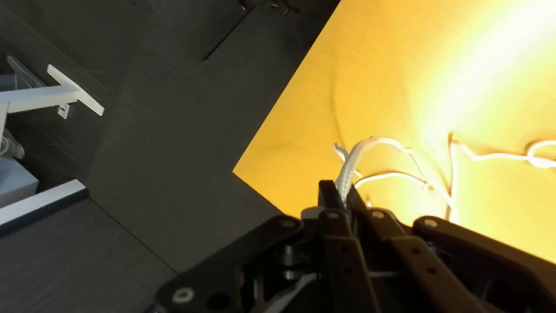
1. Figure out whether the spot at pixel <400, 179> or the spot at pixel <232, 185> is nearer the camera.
The spot at pixel <400, 179>.
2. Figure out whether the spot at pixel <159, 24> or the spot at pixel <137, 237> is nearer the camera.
The spot at pixel <159, 24>.
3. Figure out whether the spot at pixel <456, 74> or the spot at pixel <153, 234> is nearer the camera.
The spot at pixel <456, 74>.
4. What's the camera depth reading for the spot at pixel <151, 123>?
6.7 feet.
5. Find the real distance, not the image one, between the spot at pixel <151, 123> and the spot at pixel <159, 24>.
2.0 feet.
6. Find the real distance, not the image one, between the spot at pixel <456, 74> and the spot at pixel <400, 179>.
0.6 feet.
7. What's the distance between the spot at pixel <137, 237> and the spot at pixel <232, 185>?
3.3 feet.
